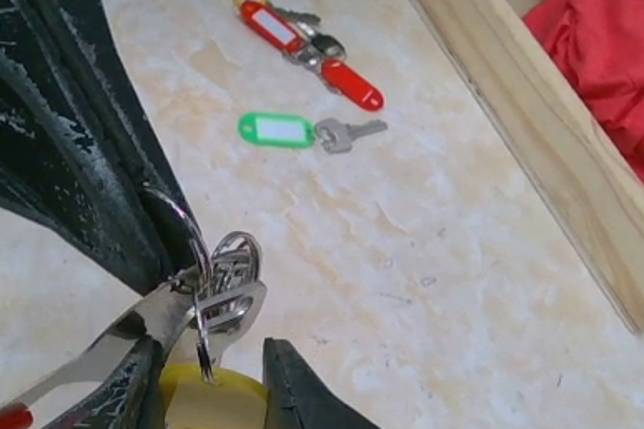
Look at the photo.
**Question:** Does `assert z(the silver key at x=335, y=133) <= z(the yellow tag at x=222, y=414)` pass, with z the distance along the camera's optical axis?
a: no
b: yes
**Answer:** a

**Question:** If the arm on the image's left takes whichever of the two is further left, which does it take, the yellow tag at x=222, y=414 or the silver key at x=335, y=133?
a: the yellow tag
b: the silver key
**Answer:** a

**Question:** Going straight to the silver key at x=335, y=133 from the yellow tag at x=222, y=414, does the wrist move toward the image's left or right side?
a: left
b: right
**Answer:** b

